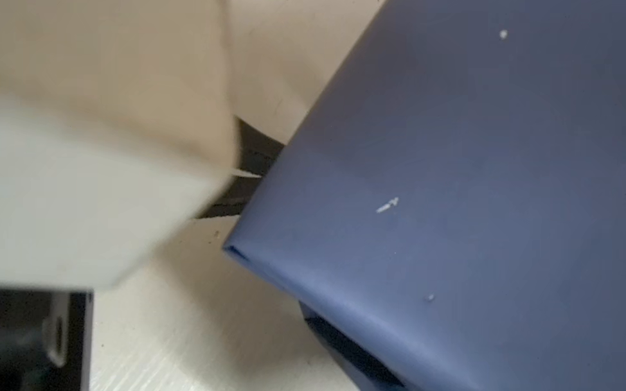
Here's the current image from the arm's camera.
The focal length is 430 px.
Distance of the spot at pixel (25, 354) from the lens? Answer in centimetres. The camera is 9.2 centimetres from the spot at pixel (25, 354).
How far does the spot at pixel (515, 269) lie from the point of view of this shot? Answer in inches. Maybe 3.2 inches.
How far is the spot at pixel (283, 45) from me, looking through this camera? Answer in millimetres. Around 216 millimetres.
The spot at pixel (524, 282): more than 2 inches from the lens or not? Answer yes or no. yes
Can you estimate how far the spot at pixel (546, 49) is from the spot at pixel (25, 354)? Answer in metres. Close to 0.121 metres.
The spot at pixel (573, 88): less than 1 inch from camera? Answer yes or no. no
